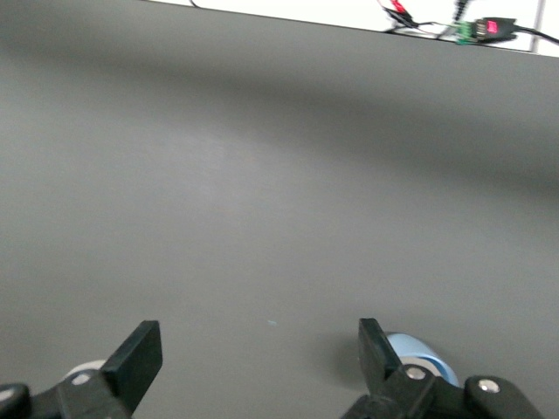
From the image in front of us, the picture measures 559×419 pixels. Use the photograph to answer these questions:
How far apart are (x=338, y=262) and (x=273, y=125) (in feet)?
0.77

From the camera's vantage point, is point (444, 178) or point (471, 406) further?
point (444, 178)

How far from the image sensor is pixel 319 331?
516 millimetres

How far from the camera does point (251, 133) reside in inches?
21.04

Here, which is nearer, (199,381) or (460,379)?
(460,379)

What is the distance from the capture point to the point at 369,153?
1.689 ft

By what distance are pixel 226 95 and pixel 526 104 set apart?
451mm

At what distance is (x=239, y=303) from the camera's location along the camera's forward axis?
53.0 centimetres

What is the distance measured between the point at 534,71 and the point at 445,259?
30.6cm

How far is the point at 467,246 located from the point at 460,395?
17.84 inches

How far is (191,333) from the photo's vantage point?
21.12 inches

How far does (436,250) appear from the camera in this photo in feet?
1.64

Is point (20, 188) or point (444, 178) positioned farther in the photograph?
point (20, 188)

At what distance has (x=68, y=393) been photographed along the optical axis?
0.10m

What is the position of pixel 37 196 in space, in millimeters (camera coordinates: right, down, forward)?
(-416, -28, 570)

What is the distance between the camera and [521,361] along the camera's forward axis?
0.48 metres

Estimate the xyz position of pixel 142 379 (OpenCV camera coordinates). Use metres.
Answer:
(-0.055, 0.065, 0.132)
